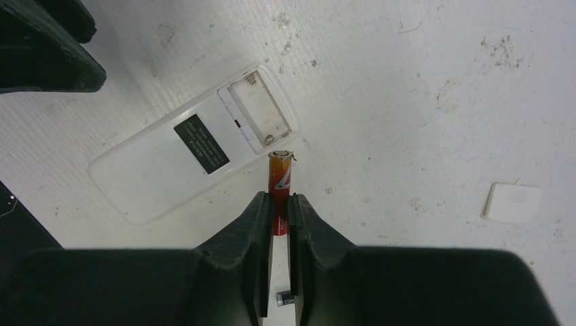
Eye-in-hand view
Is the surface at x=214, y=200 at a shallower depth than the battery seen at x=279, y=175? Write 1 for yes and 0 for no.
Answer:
0
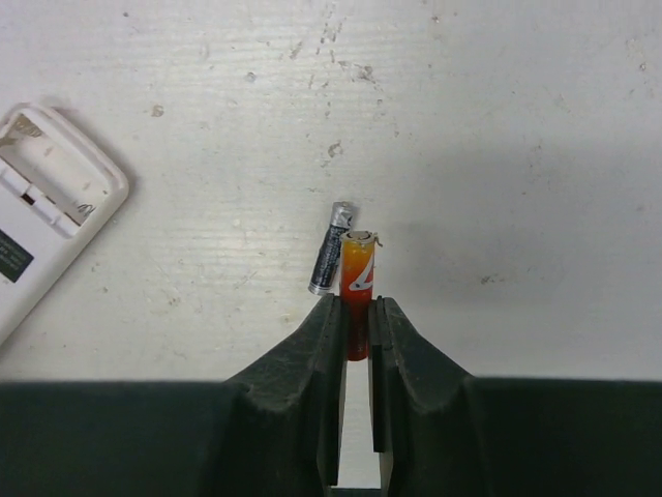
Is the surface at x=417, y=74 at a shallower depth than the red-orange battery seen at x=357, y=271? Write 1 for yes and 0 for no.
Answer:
0
